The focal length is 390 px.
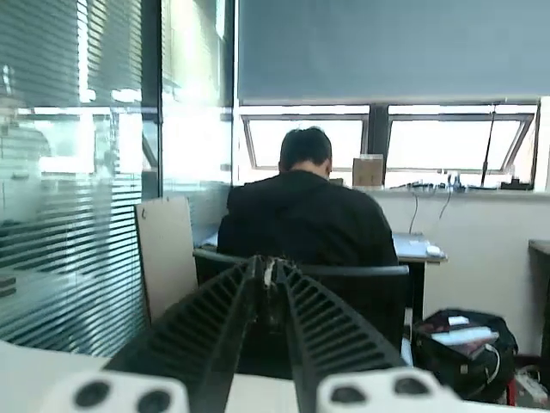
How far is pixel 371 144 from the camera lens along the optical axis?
2.813 m

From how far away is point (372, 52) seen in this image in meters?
2.566

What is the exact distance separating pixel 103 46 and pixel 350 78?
1.755 meters

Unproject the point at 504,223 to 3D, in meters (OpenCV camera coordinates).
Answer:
(1.433, 0.108, 2.538)

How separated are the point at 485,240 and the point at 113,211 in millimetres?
2290

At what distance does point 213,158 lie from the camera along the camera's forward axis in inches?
88.22

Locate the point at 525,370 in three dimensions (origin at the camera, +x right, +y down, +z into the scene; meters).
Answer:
(1.424, 0.965, 2.285)

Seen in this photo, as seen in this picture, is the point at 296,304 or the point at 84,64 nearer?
the point at 296,304

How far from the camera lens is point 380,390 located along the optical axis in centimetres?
7.2

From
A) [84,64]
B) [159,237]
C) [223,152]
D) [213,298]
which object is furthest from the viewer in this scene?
[223,152]

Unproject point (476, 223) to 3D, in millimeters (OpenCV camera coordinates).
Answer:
(1272, 109, 2573)

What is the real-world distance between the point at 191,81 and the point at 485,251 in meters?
2.117

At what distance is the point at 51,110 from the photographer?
1.044 meters

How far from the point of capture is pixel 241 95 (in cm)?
277.2

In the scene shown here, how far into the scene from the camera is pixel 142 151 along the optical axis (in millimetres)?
1487

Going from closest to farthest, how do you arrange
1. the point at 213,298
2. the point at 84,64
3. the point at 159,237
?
1. the point at 213,298
2. the point at 84,64
3. the point at 159,237

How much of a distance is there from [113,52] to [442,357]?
160.7 centimetres

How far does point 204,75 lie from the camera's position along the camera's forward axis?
6.809 ft

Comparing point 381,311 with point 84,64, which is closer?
point 381,311

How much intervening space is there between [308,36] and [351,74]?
0.389m

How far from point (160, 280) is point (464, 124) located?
224.4 centimetres

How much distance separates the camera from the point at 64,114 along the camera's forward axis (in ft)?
3.582

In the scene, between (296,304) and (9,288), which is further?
(9,288)
